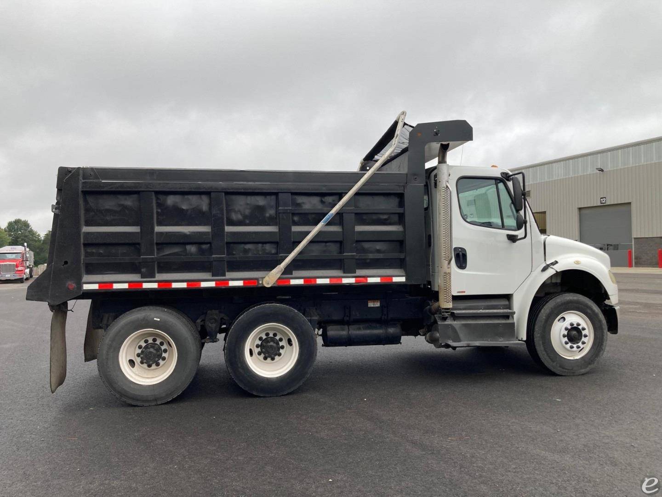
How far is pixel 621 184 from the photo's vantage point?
34750mm

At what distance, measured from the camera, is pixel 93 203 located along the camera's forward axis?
18.2 feet

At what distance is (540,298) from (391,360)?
7.57 feet

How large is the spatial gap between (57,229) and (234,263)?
1.91 metres

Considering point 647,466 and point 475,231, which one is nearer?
point 647,466

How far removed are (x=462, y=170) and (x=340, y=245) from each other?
1881 millimetres

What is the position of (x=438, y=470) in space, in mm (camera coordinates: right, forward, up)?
(801, 3766, -1645)

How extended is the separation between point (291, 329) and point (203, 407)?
1260mm

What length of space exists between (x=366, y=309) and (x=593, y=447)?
302 centimetres

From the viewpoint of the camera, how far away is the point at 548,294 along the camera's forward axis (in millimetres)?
6801

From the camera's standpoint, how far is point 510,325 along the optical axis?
6336mm

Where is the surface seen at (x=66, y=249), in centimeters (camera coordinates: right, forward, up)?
(-285, 548, -1)

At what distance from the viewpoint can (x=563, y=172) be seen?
127ft

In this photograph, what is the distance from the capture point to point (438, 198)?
629 cm

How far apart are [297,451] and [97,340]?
12.2 feet

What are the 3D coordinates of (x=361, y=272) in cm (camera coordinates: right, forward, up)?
(37, 611, -29)

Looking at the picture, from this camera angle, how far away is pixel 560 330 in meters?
6.45

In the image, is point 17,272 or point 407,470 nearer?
point 407,470

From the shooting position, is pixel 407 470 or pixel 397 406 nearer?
pixel 407 470

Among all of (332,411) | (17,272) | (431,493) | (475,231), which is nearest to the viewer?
(431,493)

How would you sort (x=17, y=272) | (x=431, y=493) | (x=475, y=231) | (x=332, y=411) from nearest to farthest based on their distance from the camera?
(x=431, y=493)
(x=332, y=411)
(x=475, y=231)
(x=17, y=272)

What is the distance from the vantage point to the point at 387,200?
617 centimetres

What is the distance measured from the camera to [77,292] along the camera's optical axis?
5.48 metres
